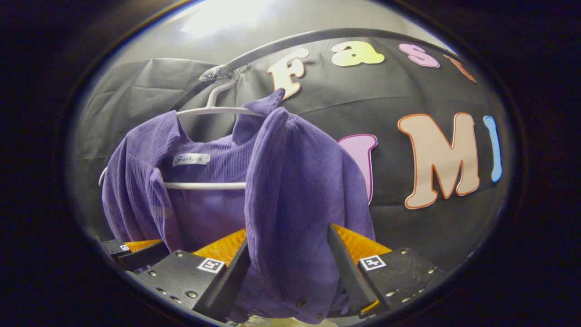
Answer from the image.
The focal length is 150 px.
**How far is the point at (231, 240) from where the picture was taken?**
Approx. 98 millimetres

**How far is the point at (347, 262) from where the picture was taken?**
Approx. 69 millimetres

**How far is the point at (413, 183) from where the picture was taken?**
Approx. 290 millimetres

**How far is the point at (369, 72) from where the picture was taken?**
Approx. 359 millimetres

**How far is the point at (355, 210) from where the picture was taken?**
Approx. 143 millimetres

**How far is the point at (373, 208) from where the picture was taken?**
Approx. 363 millimetres

